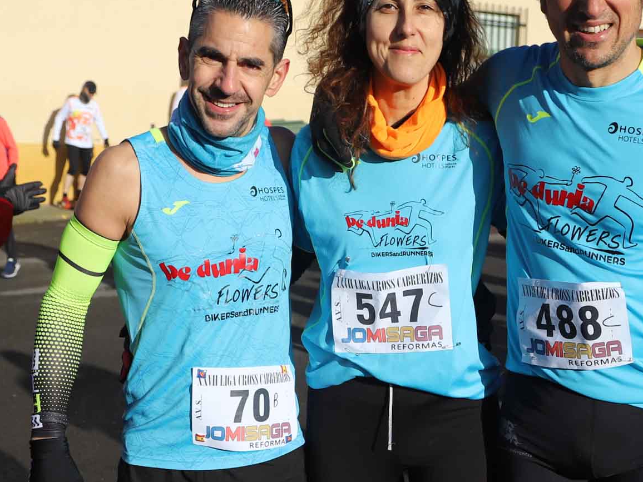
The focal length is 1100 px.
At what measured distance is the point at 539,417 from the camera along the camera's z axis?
2.44 meters

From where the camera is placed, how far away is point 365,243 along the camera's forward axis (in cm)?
251

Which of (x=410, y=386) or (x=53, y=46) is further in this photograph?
(x=53, y=46)

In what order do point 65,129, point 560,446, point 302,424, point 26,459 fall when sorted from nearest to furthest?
point 560,446 < point 302,424 < point 26,459 < point 65,129

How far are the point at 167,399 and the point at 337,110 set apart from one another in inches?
30.3

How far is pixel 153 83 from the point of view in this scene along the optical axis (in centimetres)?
1990

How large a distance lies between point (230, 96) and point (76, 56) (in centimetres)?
1741

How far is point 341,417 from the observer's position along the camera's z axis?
2493 mm

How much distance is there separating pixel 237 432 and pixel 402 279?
525 millimetres

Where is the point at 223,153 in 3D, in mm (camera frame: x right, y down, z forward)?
(-216, -192, 2523)

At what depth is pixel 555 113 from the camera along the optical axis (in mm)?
2462

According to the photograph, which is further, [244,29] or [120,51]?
[120,51]

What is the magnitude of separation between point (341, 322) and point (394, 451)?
1.05 feet

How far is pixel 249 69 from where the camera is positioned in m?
2.53

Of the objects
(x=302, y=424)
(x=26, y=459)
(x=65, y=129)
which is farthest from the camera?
(x=65, y=129)

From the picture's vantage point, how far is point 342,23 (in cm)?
260

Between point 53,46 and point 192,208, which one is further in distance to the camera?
point 53,46

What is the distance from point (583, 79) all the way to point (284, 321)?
0.89 meters

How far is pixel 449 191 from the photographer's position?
2.51 metres

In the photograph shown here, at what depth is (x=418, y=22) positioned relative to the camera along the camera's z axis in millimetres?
2468

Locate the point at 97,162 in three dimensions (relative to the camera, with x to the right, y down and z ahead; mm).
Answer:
(-492, -169, 2523)

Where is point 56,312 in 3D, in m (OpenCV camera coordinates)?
(-0.61, 0.17, 2.60)

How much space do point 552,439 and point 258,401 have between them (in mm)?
691
